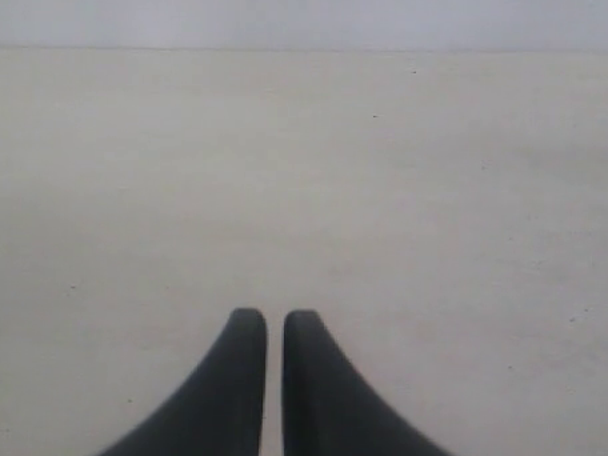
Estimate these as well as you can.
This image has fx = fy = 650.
Camera-wise, pixel x=591, y=299 or pixel x=146, y=438, which is closer? Pixel x=146, y=438.
Is distance camera to pixel x=380, y=412 smaller than 200 mm? Reply YES or NO. YES.
So how far away from us is pixel x=46, y=170 in this picture? About 490 mm.
Depth estimate for pixel x=451, y=366, please. About 334 mm.
